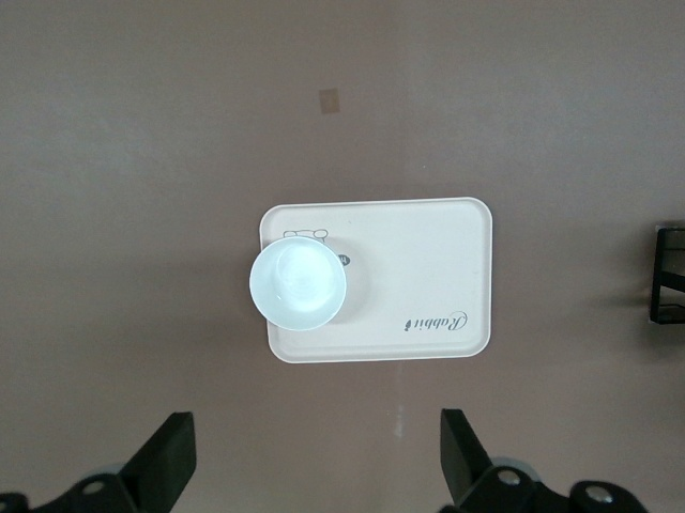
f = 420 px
In camera coordinates, pixel (195, 260) has a depth of 566 mm.
Looking through the camera, the cream tray at (428, 268) is about 562 mm away.
Along the camera's viewing axis, the white bowl at (298, 282) is 553 mm out.
Pixel (397, 29) appears at a camera distance of 510 mm.
Pixel (272, 360) is at a depth of 589 mm.
The distance between the lens and pixel (355, 414) is 601 mm.
